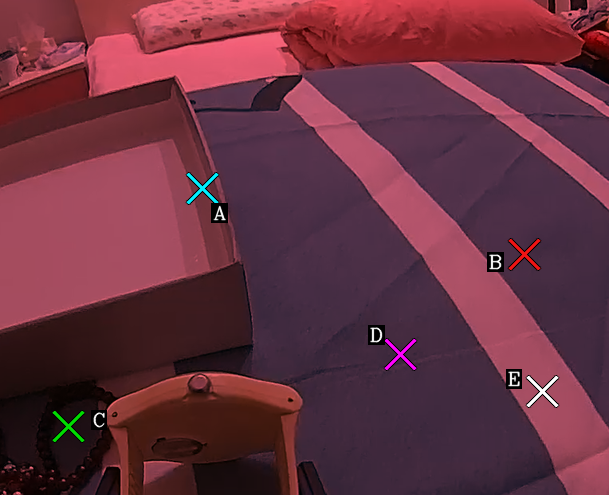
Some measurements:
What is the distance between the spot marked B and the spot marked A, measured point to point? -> About 14.6 cm apart.
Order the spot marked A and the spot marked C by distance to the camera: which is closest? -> The spot marked C, I think.
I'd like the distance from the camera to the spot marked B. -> 19.8 cm.
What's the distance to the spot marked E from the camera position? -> About 14.3 cm.
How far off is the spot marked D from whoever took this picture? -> Roughly 15.7 cm from the viewpoint.
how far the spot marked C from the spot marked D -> 11.1 cm
